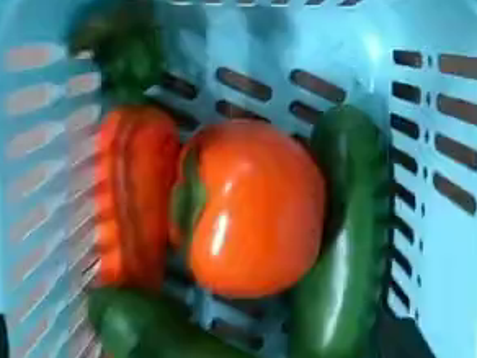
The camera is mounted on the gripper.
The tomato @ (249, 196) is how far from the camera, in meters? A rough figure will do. 0.28 meters
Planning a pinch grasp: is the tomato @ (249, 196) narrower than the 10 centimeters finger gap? yes
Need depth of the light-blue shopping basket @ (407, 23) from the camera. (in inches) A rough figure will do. 12 inches
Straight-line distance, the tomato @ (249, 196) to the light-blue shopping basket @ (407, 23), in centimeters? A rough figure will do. 11 centimeters
